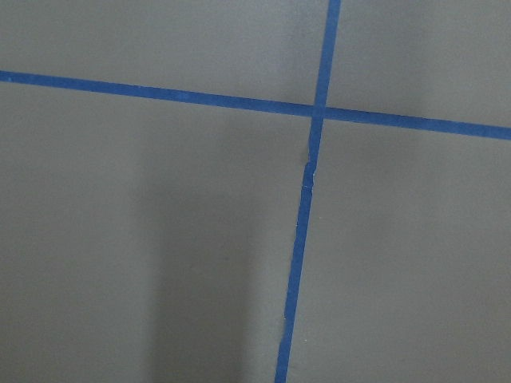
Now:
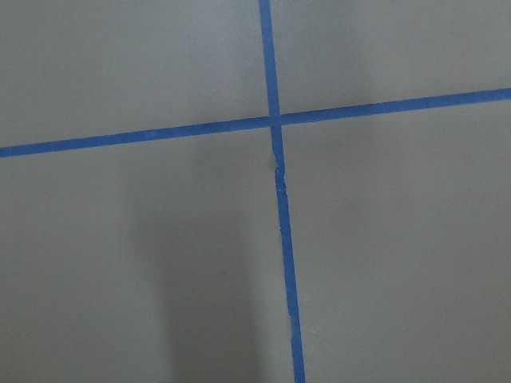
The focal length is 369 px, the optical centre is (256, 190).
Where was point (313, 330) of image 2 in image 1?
[305, 338]
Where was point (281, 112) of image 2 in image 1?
[327, 104]
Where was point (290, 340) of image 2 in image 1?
[279, 342]
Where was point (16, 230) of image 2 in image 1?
[20, 164]
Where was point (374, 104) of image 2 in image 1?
[428, 120]
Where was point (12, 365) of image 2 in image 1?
out of view
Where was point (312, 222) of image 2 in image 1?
[331, 227]
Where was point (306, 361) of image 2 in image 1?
[291, 367]
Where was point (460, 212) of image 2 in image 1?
[488, 254]
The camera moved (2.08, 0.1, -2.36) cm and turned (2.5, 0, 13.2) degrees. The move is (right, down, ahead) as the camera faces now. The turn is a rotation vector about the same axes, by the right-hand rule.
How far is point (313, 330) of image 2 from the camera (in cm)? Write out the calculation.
Match in image 1: (305, 338)
Lens distortion: small
Without the rotation = (305, 338) rotated by (-2.5, 0, -13.2) degrees = (341, 341)
Disparity in x = 341 - 313 = 28 px
Pixels from centre = 341 - 256 = 85 px
Depth = (focal length × move right - pixels from centre × move ahead) / disparity = (369 × 2.08 - 85 × (-2.36)) / 28 = (767.52 - (-200.6)) / 28 = 968.12 / 28 = 34.6 cm
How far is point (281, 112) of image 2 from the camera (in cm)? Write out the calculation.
Match in image 1: (327, 104)
Lens distortion: small
Without the rotation = (327, 104) rotated by (-2.5, 0, -13.2) degrees = (307, 107)
Disparity in x = 307 - 281 = 26 px
Pixels from centre = 307 - 256 = 51 px
Depth = (focal length × move right - pixels from centre × move ahead) / disparity = (369 × 2.08 - 51 × (-2.36)) / 26 = (767.52 - (-120.36)) / 26 = 887.88 / 26 = 34.1 cm
